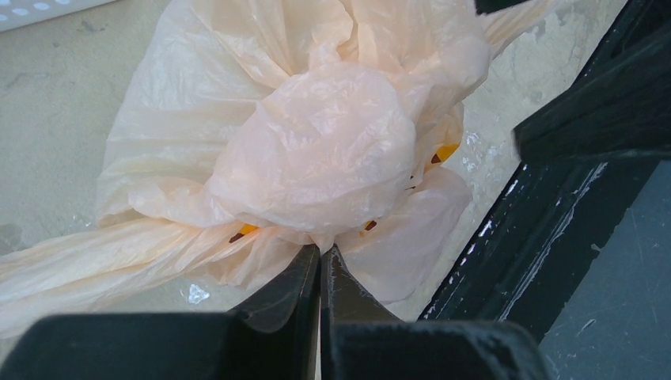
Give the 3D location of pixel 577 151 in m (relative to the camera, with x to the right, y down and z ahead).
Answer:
(0.056, -0.010, 0.079)

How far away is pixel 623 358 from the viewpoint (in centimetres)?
33.5

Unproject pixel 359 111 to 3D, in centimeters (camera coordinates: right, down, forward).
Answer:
(0.6, -2.8, 11.6)

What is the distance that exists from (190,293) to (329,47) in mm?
238

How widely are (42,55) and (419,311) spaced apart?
38.1 centimetres

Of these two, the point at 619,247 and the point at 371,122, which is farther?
the point at 619,247

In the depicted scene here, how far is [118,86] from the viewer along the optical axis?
10.77 inches

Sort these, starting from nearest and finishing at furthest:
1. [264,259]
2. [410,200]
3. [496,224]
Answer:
[264,259] < [410,200] < [496,224]

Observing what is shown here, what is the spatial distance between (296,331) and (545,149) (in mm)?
70

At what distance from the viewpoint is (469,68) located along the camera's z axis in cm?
13.3

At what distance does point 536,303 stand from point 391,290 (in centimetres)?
21.9

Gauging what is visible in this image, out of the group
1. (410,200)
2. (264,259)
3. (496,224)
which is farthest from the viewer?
(496,224)

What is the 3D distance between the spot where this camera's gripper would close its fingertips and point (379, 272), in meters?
0.037

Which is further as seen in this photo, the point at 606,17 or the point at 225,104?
the point at 606,17

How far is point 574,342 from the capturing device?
327 mm

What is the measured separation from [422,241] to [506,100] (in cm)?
20.8

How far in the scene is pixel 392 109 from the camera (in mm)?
115

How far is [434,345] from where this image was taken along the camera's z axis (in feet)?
0.105

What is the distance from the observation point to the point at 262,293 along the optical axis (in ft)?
0.292

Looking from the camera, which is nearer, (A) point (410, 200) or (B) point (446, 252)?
(A) point (410, 200)

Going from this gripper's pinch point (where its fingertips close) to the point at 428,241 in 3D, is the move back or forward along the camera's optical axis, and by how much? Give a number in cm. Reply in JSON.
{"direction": "forward", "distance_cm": 3.3}

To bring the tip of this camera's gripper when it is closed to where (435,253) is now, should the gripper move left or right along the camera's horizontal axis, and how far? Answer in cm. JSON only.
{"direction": "right", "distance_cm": 6.1}

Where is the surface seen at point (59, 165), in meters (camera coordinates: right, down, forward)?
(-0.227, -0.022, 0.271)

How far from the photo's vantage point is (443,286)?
31.5 centimetres

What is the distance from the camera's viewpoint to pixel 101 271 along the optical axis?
0.130 metres

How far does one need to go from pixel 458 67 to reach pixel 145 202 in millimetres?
136

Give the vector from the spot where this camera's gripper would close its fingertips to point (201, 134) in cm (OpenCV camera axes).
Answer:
(-5.6, -5.1, 0.7)
